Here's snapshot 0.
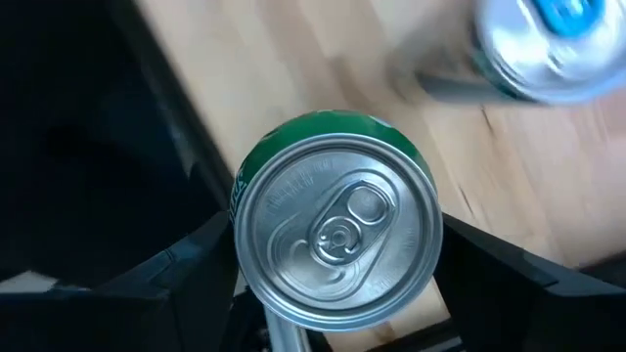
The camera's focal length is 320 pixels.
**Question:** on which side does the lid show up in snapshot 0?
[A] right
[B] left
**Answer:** A

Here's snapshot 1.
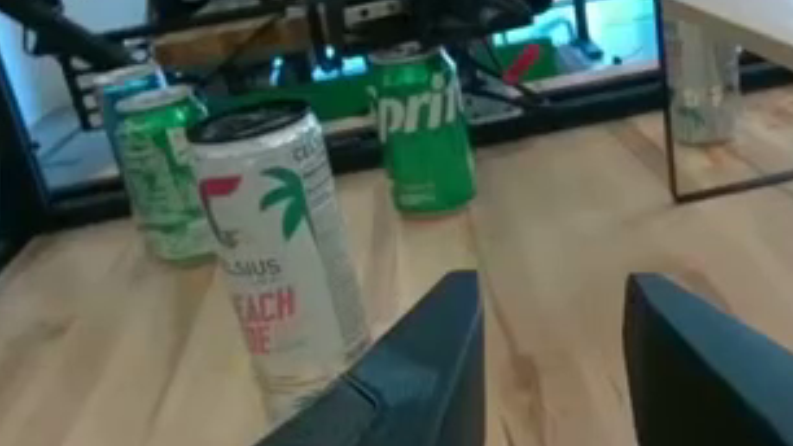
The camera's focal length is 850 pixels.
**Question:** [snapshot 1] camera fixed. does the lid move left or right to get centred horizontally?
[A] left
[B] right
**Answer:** B

